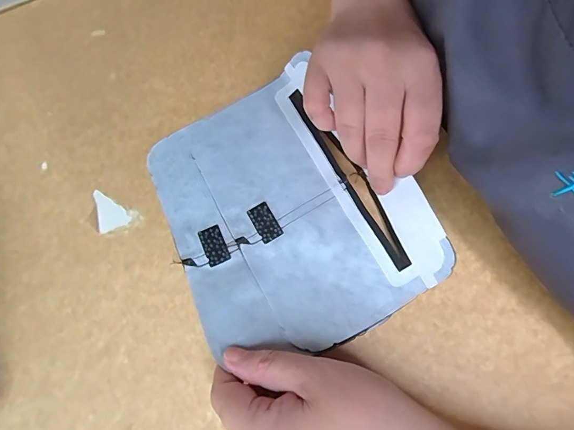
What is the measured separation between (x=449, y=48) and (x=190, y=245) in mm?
211

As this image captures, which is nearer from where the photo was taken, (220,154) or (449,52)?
(449,52)

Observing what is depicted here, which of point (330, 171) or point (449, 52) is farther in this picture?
point (330, 171)

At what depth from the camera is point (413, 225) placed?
26.4 centimetres

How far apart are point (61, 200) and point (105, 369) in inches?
5.15

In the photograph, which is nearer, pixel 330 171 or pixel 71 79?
pixel 330 171

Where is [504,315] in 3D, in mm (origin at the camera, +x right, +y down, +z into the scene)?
(149, 69, 260)

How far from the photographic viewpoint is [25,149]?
1.047ft

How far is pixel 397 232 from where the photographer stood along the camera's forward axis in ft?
0.897

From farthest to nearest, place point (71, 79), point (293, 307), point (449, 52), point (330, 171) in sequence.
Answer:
point (71, 79) → point (330, 171) → point (293, 307) → point (449, 52)

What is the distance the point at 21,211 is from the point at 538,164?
34.8 cm

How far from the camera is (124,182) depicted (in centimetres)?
30.7

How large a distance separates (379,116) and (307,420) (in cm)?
16.9

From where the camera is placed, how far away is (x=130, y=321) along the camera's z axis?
27.8 cm

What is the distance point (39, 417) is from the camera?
26.5cm

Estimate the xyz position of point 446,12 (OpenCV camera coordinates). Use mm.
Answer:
(87, -111, 210)

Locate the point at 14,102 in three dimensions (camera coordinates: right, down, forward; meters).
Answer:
(-0.224, -0.092, 0.331)

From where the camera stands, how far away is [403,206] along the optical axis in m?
0.267

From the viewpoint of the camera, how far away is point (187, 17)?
0.339 meters

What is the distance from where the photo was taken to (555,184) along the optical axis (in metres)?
0.182

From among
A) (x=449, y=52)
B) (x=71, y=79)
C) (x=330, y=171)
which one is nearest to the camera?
(x=449, y=52)

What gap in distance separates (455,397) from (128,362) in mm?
220

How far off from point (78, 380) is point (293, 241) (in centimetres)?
17.3
